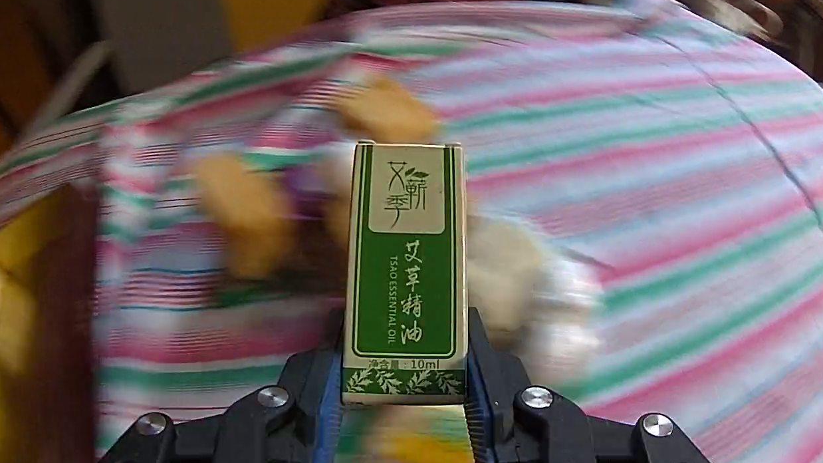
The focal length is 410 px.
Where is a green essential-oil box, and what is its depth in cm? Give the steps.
Position in the image: (407, 279)
Edges: (402, 404), (415, 143)
Apparent span = sqrt((415 - 402)^2 + (404 - 143)^2) = 261 px
True span ≈ 7.0 cm
Depth = focal length * true span / apparent span = 410 * 7.0 / 261 = 11.0 cm
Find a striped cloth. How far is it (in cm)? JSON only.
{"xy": [703, 225], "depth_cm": 24.6}
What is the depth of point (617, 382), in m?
0.192
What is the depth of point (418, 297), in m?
0.101
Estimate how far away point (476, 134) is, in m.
0.331
